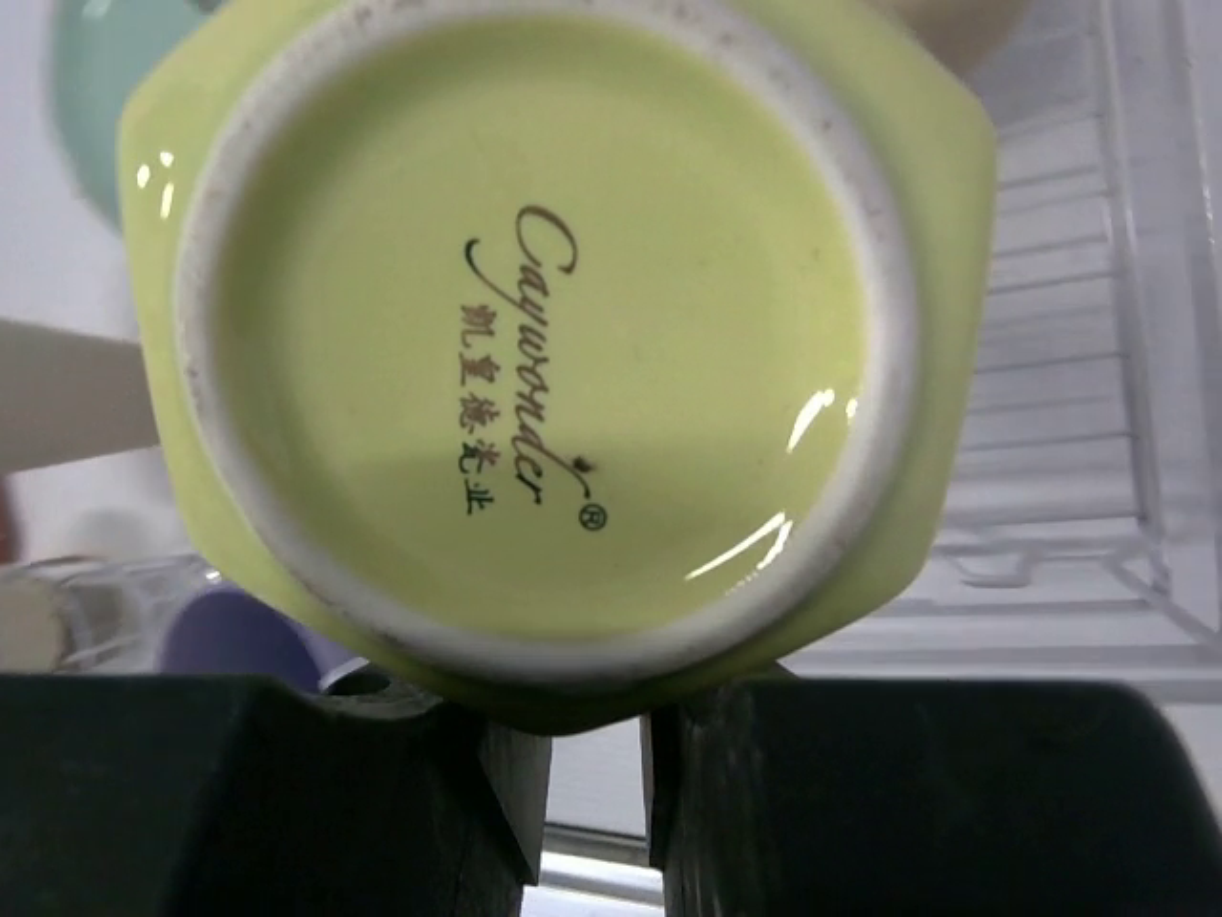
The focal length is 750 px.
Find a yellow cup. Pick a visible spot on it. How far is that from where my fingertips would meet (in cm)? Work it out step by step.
Where the fingertips would meet: at (599, 548), depth: about 14.9 cm
Yellow cup: at (556, 325), depth: about 6.8 cm
Ahead = object depth - fingertip depth = 6.8 - 14.9 = -8.1 cm
Right of the fingertips: about -0.1 cm
Down from the fingertips: about -3.0 cm
Total distance = sqrt(ahead^2 + right^2 + down^2) = sqrt((-8.1)^2 + (-0.1)^2 + (-3.0)^2) = 8.6 cm
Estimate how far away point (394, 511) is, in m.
0.071
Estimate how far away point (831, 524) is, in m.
0.068
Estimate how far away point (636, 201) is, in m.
0.067
